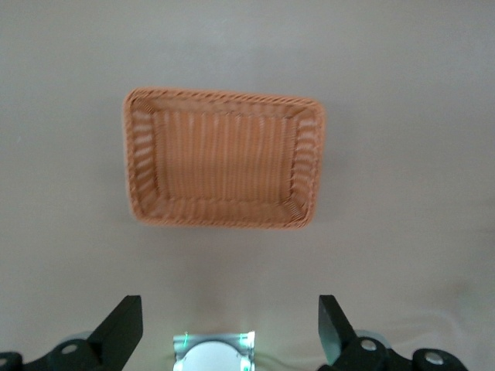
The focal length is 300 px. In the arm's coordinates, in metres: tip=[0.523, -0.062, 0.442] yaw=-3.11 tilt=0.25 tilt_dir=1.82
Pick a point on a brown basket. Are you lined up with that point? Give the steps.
Brown basket: pixel (225, 165)
Spot straight below the gripper: (231, 148)
Gap right in the picture ≈ -0.013 m
Gap up in the picture ≈ -0.035 m
Picture right, in the arm's axes = (cos(yaw), sin(yaw)) = (cos(-3.11), sin(-3.11)) = (-1.000, -0.032)
Picture up, in the arm's axes = (-sin(yaw), cos(yaw)) = (0.032, -1.000)
Move = gap right × picture right + gap up × picture up = -0.013 × (-1.000, -0.032) + (-0.035) × (0.032, -1.000) = (0.012, 0.035) m
Goal = tip + move = (0.523, -0.062) + (0.012, 0.035) = (0.535, -0.027) m
Distance to move = √(0.012² + 0.035²) = 0.037 m
Lined up (within 0.02 m)? 0.037 ≥ 0.02, so no
